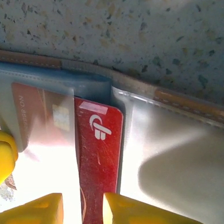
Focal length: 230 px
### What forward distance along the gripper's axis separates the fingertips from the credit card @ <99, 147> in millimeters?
8 millimetres.

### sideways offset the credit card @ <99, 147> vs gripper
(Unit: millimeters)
Right by 6 millimetres.

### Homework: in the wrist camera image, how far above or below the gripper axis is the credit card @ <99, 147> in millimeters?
Up by 23 millimetres.

